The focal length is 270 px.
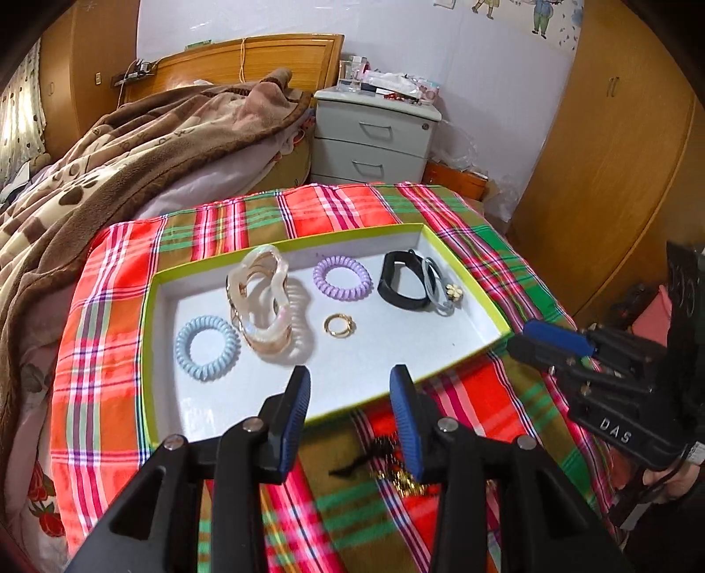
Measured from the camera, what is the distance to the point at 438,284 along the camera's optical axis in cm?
26.9

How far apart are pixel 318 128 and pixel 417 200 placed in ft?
1.978

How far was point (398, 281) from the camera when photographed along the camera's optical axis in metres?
0.264

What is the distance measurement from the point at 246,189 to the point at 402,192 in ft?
1.291

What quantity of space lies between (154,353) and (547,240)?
132.8 centimetres

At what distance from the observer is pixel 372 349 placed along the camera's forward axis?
213 millimetres

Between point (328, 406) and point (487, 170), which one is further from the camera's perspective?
point (487, 170)

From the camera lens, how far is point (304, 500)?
0.137 meters

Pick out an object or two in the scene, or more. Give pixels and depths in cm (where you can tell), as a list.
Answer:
- gold ring [338, 326]
- gold charm [454, 293]: 24.4 cm
- grey two-drawer nightstand [375, 137]: 75.5 cm
- brown blanket [132, 146]
- blue coil hair tie [207, 347]
- black band [403, 282]

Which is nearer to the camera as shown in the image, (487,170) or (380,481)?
(380,481)

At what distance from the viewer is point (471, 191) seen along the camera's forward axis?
3.436ft

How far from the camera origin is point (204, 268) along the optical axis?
0.705 feet

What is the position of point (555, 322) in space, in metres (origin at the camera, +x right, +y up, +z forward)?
(0.257, -0.024, 0.264)

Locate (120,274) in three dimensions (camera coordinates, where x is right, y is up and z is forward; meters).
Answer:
(-0.248, 0.031, 0.214)

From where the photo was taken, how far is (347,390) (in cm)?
18.8

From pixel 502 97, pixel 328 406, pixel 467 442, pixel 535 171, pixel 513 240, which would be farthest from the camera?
pixel 513 240

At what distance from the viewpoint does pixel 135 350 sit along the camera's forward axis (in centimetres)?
17.8

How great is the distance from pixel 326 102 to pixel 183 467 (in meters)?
0.923
